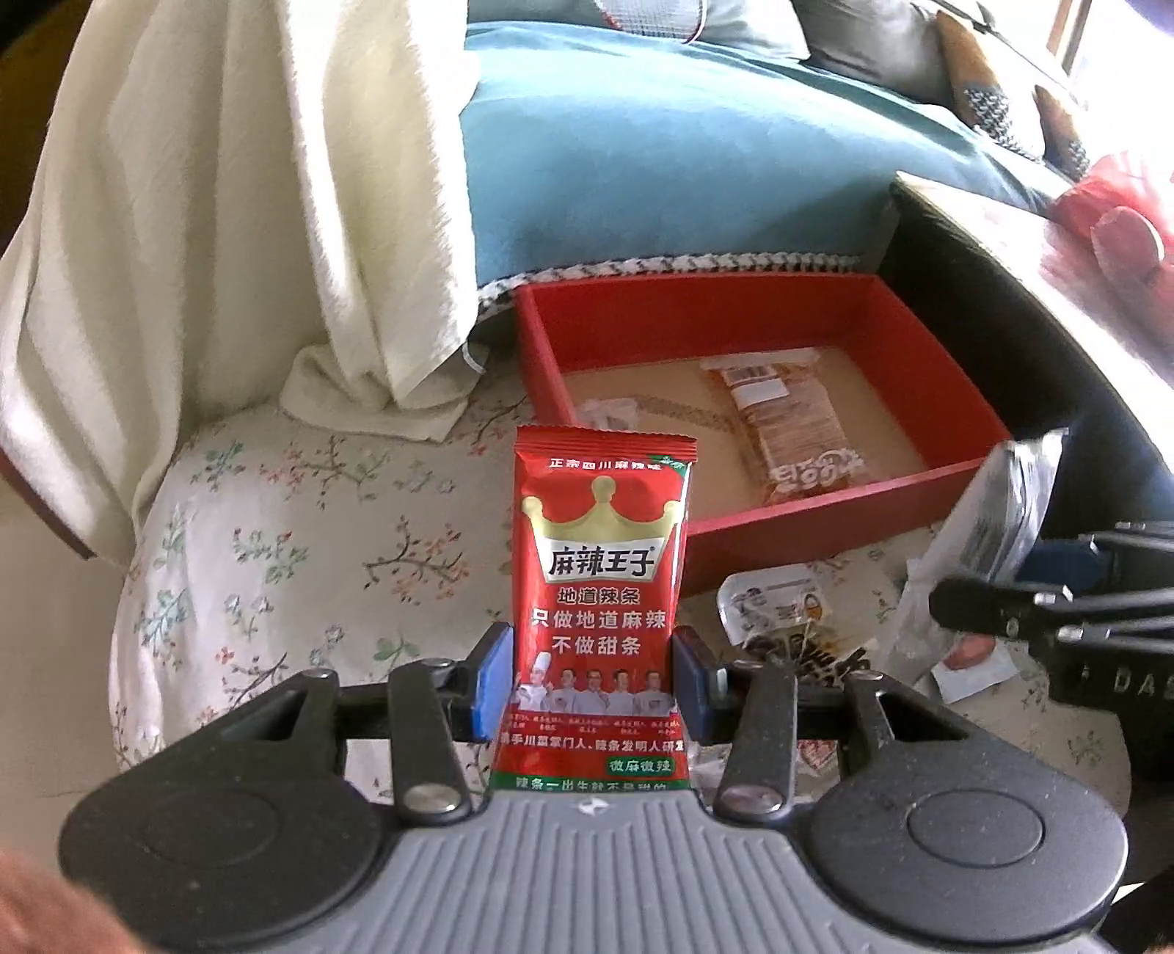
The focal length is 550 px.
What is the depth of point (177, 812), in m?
0.046
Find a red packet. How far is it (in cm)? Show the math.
Location: (602, 585)
Edge pixels: (513, 607), (676, 612)
Apparent size = √((676 - 513)² + (612 - 607)²) = 163 px
Actual size ≈ 4.5 cm
Depth = focal length · actual size / apparent size = 550 · 4.5 / 163 = 15.2 cm
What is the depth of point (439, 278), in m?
0.238
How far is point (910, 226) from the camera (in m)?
0.350
